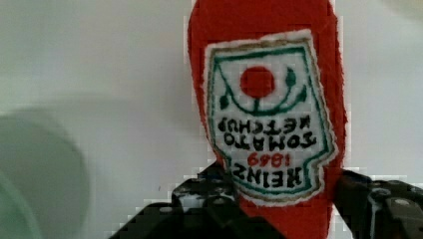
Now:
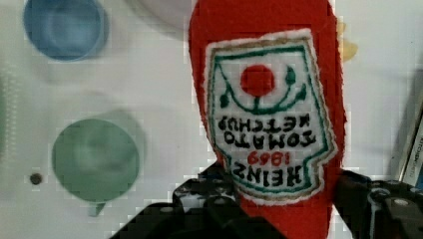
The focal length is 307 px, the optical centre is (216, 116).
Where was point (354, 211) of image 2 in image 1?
on the gripper
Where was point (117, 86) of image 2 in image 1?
out of view
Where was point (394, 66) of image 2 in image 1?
out of view
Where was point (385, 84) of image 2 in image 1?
out of view
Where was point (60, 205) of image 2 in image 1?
out of view
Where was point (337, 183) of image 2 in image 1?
on the gripper
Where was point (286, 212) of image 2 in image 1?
moved
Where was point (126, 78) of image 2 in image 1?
out of view
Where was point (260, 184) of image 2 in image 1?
moved
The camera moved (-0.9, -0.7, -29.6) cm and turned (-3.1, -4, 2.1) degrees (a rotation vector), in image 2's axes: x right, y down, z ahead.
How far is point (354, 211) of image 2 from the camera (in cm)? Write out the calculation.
In image 1: it moves with the camera, so can't triangulate
Depth ≈ 13.1 cm
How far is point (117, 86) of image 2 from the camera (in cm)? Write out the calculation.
In image 1: out of view, so can't triangulate
Depth ≈ 49.5 cm
